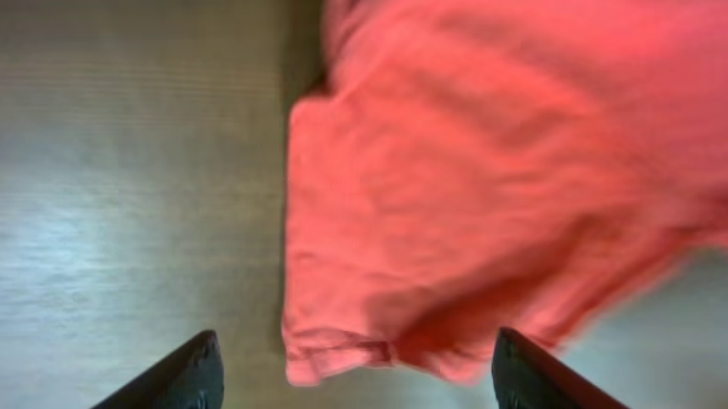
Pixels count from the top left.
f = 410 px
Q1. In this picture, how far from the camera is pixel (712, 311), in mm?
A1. Approximately 253 mm

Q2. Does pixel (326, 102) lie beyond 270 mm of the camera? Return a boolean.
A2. False

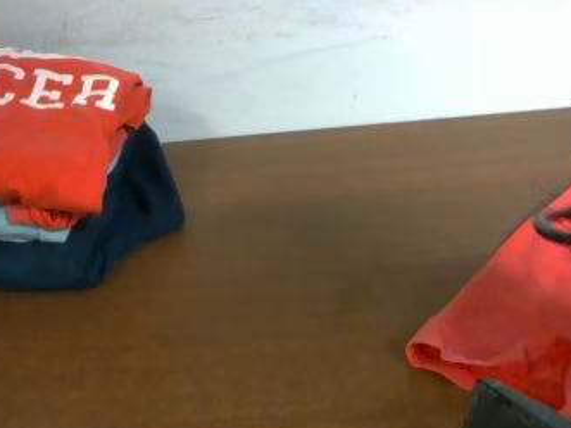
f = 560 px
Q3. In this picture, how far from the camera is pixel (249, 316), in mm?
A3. Approximately 369 mm

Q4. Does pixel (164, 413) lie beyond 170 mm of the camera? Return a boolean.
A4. True

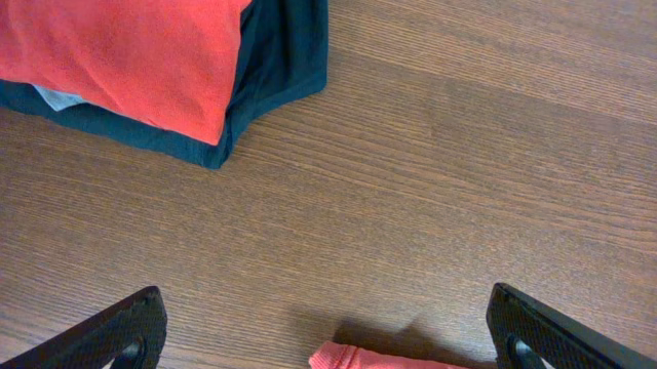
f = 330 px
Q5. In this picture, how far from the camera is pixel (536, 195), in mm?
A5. Approximately 266 mm

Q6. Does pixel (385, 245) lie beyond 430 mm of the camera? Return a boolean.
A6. False

